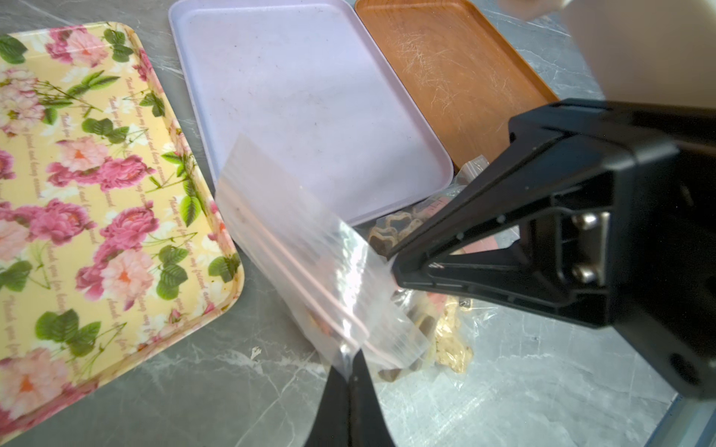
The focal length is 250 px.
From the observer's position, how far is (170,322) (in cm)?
16.5

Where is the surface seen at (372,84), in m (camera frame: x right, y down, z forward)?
(0.027, -0.151, 0.299)

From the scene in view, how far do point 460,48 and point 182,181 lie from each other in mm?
400

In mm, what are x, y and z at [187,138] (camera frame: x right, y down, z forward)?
(-147, -69, 226)

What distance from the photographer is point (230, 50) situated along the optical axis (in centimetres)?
27.7

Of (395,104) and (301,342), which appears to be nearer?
(301,342)

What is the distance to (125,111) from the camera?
221 millimetres

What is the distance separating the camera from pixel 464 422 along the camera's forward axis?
17.7 centimetres

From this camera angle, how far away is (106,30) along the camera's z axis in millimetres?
243

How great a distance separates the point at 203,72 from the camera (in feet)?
0.843

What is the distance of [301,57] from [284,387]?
1.023 feet

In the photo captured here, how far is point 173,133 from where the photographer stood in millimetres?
216

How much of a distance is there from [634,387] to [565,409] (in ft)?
0.253

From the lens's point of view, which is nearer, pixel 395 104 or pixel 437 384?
pixel 437 384

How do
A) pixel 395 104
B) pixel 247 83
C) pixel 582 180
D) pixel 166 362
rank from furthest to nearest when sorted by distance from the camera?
pixel 395 104 > pixel 247 83 > pixel 166 362 > pixel 582 180

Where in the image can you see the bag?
(310, 247)

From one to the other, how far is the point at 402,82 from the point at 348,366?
0.317 m

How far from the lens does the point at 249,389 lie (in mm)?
161
